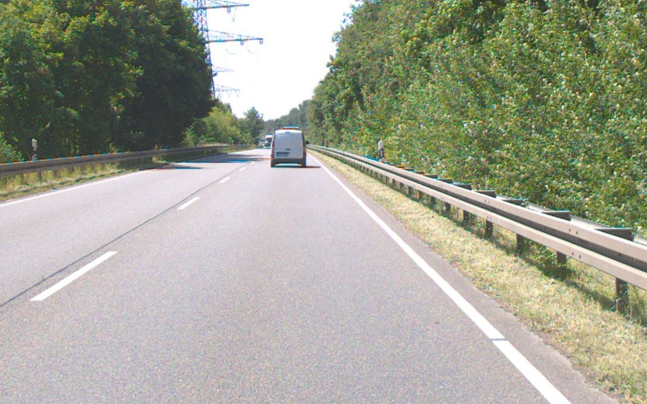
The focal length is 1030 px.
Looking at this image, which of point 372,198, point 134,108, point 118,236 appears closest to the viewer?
point 118,236

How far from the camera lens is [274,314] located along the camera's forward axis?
29.0 ft

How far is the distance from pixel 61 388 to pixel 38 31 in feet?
133

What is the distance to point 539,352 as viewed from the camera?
24.4ft

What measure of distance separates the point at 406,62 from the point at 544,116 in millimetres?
33603

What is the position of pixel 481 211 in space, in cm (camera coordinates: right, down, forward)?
(206, 11, 1355)

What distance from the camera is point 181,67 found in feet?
205

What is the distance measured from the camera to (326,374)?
6.81 metres

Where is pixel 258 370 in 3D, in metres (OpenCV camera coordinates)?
(-0.42, 1.04, 6.79)

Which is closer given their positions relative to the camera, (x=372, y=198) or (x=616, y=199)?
(x=616, y=199)

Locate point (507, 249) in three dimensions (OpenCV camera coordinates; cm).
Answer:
(230, 56, 1301)

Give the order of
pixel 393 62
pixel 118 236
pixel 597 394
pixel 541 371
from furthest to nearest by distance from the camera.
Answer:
1. pixel 393 62
2. pixel 118 236
3. pixel 541 371
4. pixel 597 394

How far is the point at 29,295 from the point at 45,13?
38765mm

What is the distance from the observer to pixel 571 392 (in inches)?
245

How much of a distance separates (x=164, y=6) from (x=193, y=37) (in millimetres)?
11501

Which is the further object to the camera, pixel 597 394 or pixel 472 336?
pixel 472 336

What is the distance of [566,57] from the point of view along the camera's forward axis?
15737 mm

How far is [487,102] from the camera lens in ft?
81.3

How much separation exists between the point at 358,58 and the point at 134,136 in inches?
613

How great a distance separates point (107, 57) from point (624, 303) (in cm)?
4502

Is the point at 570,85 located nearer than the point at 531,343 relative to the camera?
No

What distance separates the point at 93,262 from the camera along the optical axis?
1230cm

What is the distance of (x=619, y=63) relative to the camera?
12.5 m
